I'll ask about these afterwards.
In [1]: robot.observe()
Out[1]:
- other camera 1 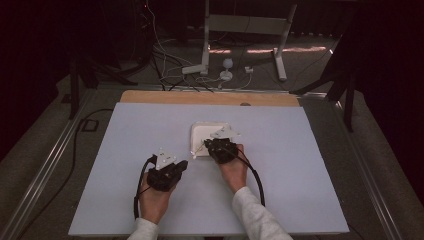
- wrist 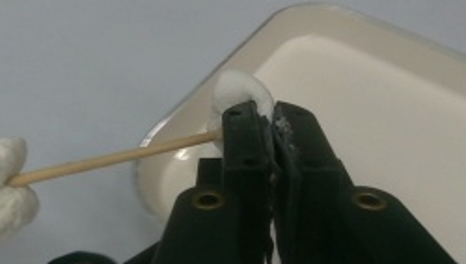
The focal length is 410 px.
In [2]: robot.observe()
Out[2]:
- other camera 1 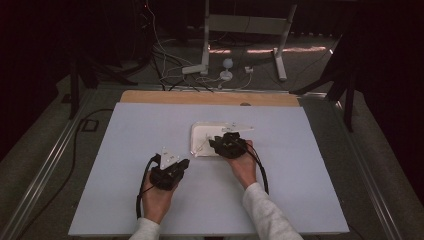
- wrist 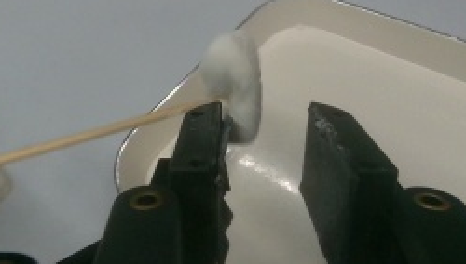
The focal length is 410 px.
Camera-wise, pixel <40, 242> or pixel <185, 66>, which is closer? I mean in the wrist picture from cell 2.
pixel <40, 242>

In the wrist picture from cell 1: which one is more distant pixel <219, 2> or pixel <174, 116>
pixel <219, 2>

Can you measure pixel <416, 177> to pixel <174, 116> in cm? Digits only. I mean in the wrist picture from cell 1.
10.8

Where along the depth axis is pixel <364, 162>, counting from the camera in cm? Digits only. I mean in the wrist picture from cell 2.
7.7

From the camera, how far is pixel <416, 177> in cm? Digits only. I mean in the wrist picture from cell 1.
17.7

